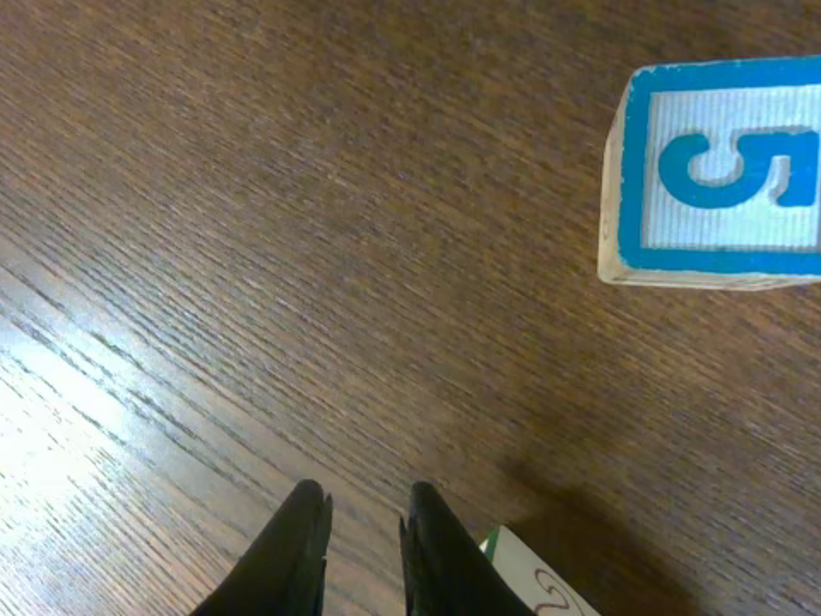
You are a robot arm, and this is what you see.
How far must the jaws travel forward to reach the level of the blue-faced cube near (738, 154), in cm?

0.7 centimetres

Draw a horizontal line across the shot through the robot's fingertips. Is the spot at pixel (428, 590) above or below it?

below

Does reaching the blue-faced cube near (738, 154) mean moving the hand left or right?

right

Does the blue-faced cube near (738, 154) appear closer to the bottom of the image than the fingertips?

no

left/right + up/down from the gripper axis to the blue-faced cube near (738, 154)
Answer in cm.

right 5.3 centimetres / up 5.8 centimetres

